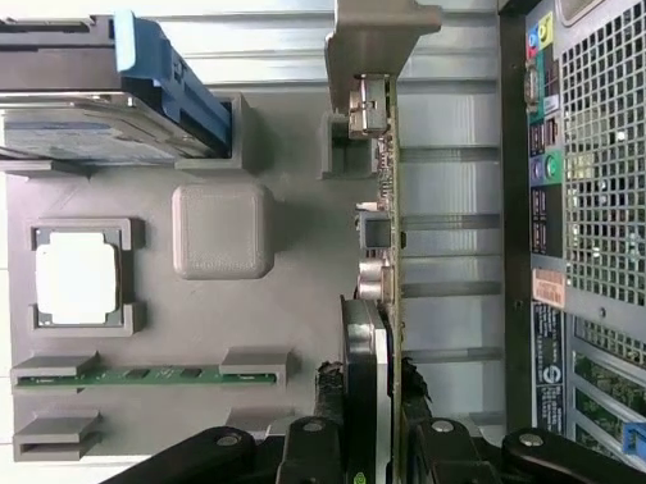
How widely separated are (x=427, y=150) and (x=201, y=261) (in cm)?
18.3

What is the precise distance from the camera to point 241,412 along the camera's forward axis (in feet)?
0.958

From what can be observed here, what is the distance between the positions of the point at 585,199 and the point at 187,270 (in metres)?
0.172

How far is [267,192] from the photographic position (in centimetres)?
15.5

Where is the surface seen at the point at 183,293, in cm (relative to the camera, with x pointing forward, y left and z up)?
(29.3, 7.9, -3.0)

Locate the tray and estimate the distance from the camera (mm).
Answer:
(289, 295), 294 mm

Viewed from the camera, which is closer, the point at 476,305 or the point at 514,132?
the point at 514,132

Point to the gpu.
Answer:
[387, 192]

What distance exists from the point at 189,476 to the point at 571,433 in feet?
0.845

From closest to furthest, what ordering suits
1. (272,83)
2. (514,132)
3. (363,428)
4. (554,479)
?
(554,479), (363,428), (514,132), (272,83)

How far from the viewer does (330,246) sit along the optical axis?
0.292 m

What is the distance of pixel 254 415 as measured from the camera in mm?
290

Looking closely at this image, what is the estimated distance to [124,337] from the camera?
0.293m

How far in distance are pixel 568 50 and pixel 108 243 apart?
25.2 cm

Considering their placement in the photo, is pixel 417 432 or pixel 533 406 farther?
pixel 533 406

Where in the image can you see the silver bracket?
(374, 19)

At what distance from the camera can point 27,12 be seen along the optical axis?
11.57 inches

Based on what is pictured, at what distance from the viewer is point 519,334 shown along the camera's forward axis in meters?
0.282

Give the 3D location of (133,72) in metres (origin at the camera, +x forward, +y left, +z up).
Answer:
(0.132, 0.049, 0.044)

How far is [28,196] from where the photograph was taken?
29.0cm
